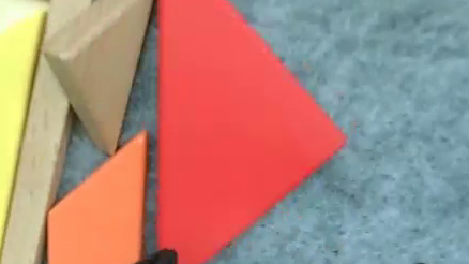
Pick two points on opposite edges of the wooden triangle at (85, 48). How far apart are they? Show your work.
Actual span ≈ 2.1 cm
Edges: (50, 39), (137, 62)
Apparent span = sqrt((137 - 50)^2 + (62 - 39)^2) = 90 px
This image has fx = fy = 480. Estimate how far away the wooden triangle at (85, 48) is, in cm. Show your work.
Distance = focal length * actual span / apparent span = 480 * 2.1 / 90 = 11.2 cm
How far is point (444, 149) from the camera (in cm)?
13.0
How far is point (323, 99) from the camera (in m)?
0.13
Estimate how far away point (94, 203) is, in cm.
12.8
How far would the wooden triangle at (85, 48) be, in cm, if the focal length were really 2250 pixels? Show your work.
Distance = focal length * actual span / apparent span = 2250 * 2.1 / 90 = 52.5 cm
